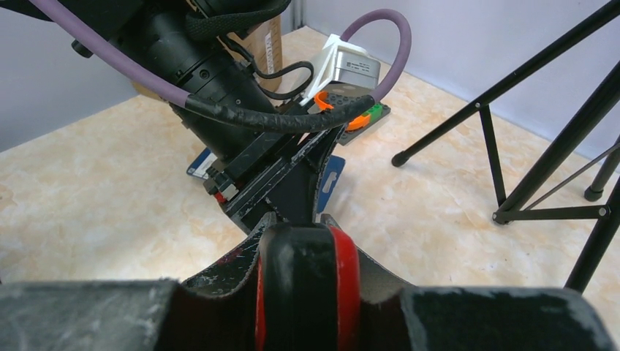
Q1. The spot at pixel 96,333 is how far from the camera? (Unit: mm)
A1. Looks like 38 millimetres.

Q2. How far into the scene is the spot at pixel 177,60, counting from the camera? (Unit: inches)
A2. It's roughly 7.3 inches from the lens.

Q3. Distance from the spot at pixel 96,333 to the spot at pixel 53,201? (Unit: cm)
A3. It's about 49.4 centimetres.

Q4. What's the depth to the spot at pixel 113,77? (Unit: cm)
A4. 57.9 centimetres.

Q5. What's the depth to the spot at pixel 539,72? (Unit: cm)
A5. I'd estimate 52.3 centimetres.

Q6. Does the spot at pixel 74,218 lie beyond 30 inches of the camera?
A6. nope

